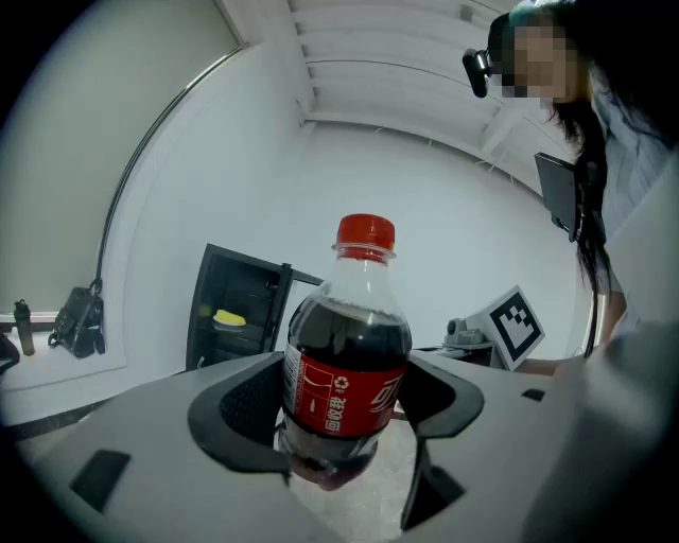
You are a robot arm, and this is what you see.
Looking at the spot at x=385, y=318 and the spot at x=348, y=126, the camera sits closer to the spot at x=385, y=318.
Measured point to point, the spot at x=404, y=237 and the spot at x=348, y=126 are 1.5 metres apart.
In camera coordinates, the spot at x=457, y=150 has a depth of 1.3 metres.
